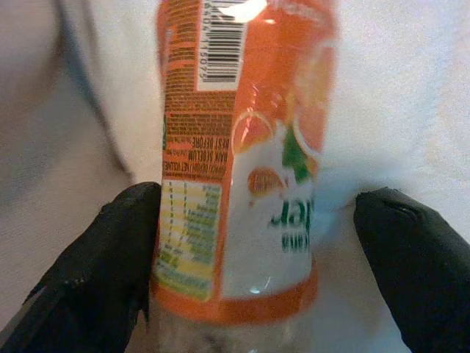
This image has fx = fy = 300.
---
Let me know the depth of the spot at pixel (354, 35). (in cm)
9.2 centimetres.
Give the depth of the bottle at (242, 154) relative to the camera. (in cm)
6.8 centimetres.
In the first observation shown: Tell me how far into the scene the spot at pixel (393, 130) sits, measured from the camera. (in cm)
9.1 centimetres.
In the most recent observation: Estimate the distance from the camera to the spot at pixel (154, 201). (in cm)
8.3 centimetres.
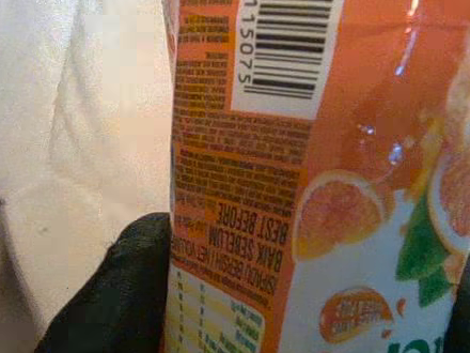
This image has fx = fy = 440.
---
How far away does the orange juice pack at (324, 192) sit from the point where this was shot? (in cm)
5.7 centimetres.
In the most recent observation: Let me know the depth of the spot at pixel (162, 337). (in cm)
7.2 centimetres.
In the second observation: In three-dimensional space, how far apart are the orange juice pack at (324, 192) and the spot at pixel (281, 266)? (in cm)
1.1 centimetres.
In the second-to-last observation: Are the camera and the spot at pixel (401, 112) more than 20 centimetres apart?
No.
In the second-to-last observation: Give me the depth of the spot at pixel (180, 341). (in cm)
7.6 centimetres.
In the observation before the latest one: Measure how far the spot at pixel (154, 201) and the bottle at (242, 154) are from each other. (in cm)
3.0 centimetres.
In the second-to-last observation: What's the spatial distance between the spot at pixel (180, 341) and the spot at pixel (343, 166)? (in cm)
6.7 centimetres.
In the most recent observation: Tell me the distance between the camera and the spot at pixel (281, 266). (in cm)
5.8 centimetres.
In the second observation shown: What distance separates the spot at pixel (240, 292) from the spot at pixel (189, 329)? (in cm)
1.2 centimetres.
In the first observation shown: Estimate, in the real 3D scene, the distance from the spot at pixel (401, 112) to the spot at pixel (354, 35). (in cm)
2.8 centimetres.
